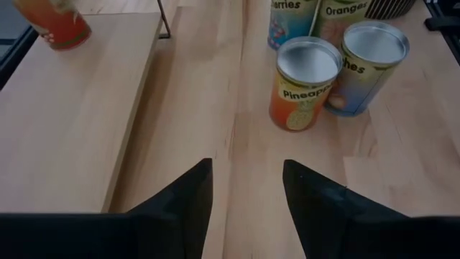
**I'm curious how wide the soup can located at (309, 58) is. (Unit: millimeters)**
62 mm wide.

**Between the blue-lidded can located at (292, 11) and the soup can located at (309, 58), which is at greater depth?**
That would be the blue-lidded can.

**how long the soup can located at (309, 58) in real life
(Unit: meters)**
Around 0.112 m, longest side.

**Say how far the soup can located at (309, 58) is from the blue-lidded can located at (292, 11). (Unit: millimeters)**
About 118 mm, straight-line.

